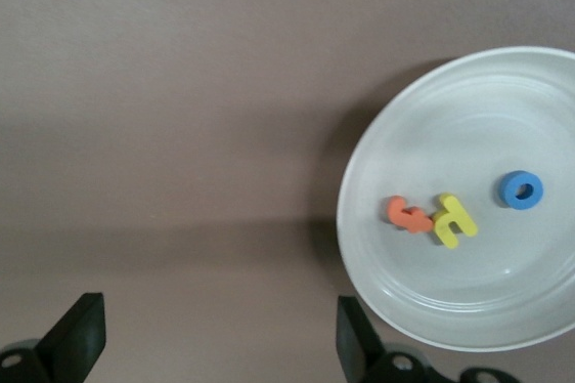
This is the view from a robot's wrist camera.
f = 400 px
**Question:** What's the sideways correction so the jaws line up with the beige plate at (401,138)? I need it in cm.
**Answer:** 10.7 centimetres right

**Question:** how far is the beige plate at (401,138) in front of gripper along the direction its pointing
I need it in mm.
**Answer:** roughly 91 millimetres

